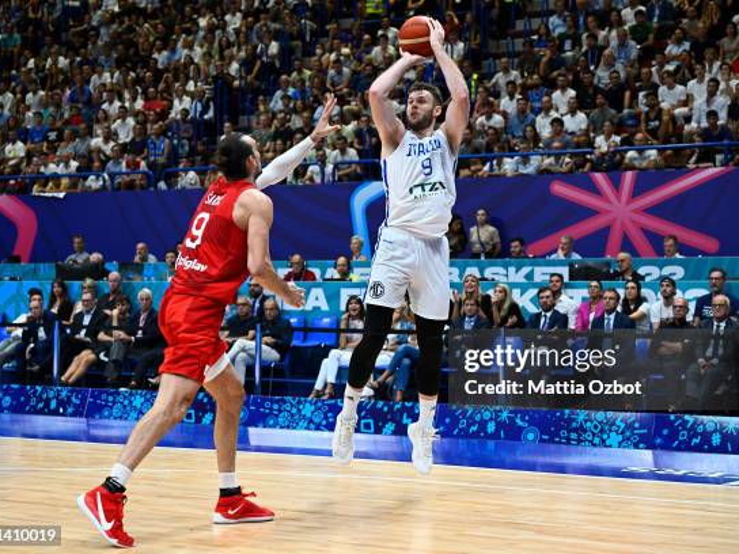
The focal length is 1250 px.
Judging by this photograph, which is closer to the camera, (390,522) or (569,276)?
(390,522)

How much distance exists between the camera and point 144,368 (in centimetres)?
1424

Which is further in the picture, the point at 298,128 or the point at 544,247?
the point at 298,128

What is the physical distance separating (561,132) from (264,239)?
34.0 ft

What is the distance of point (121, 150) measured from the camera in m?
20.1

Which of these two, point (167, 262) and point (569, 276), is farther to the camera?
point (167, 262)

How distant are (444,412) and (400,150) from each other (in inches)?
183

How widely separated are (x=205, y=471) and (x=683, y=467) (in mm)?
3776

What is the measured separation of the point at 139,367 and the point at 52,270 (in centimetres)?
445

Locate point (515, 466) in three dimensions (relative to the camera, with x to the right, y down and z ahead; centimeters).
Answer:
(115, 149, 981)

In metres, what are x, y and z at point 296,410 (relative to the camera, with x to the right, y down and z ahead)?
(-0.75, 1.38, 12.89)

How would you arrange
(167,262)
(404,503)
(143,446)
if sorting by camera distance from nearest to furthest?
(143,446)
(404,503)
(167,262)

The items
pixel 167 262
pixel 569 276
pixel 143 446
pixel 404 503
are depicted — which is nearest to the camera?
pixel 143 446

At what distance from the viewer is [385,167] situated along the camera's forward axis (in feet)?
26.4

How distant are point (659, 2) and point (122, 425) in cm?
949

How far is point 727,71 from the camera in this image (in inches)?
614

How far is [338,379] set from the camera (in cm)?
1339

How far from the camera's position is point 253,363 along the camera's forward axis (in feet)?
43.9

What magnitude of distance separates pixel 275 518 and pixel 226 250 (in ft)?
5.12

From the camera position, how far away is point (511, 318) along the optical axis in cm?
1275

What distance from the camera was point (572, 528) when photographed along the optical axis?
6.59 m

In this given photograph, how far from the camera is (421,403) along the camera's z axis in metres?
8.16

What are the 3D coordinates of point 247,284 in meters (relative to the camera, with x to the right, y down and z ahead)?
(-1.44, 0.09, 14.75)
